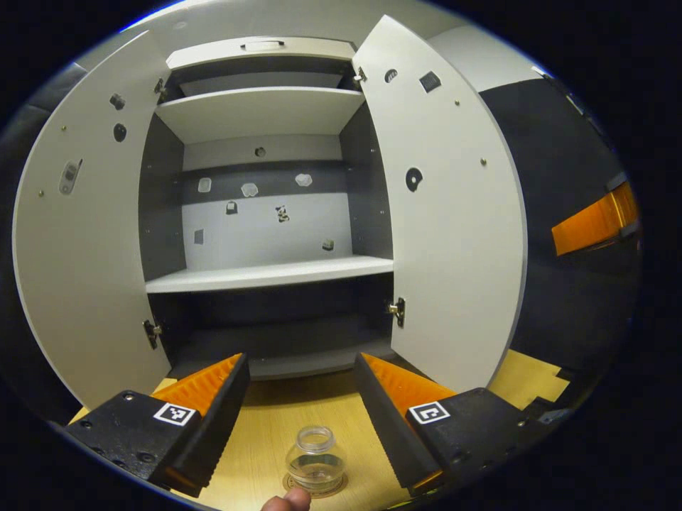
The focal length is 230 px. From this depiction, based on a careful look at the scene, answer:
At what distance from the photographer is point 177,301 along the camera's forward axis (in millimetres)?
396

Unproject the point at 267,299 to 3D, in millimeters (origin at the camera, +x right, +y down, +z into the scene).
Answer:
(-189, 132, 557)

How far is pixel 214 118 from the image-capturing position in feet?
1.311

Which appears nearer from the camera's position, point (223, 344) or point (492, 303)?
point (492, 303)

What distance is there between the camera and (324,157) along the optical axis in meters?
0.630

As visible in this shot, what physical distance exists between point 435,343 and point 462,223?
0.194 metres

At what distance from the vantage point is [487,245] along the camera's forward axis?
212 millimetres

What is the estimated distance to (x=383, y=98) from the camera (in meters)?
0.314

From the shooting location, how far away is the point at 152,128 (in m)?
0.271

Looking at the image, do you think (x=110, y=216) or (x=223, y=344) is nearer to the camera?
(x=110, y=216)

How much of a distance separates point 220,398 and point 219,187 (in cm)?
60.2

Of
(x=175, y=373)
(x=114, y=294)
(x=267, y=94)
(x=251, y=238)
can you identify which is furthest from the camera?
(x=251, y=238)

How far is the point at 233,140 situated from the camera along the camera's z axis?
533 mm

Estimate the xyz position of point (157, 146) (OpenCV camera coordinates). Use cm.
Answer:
(-38.6, -28.2, 31.8)

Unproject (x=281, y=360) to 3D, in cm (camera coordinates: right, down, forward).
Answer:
(-10.4, 22.6, 37.3)

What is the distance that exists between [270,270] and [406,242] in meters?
0.254

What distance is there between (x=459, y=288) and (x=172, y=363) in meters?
0.496

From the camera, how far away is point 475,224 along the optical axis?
22.5cm

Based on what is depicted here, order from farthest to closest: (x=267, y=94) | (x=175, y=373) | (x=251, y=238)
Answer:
(x=251, y=238), (x=267, y=94), (x=175, y=373)

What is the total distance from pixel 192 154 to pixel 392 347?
757mm

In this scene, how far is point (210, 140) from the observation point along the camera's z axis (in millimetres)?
508

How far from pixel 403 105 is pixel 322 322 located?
561mm

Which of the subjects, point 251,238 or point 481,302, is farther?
point 251,238
